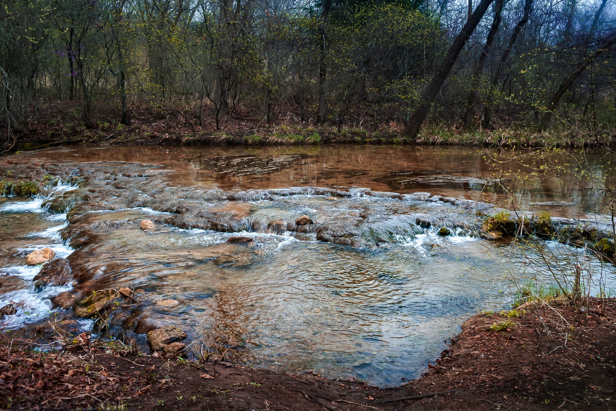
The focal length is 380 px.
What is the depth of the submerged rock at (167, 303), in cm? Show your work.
Edges: (156, 303), (178, 303)
Real size ≈ 28.9 cm
Apparent size = 178 − 156 = 22 px
Distance = focal length × real size / apparent size = 380 × 28.9 / 22 = 499.2 cm
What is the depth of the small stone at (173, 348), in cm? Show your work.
Edges: (163, 347), (185, 347)
Real size ≈ 23.2 cm
Apparent size = 185 − 163 = 22 px
Distance = focal length × real size / apparent size = 380 × 23.2 / 22 = 400.7 cm
